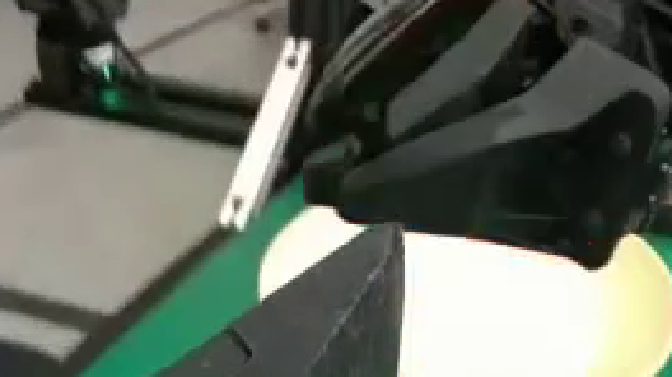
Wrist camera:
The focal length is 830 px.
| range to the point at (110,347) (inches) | 19.9 |
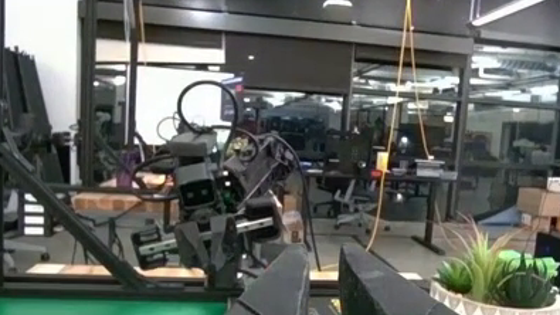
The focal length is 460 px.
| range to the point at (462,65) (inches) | 201.8 |
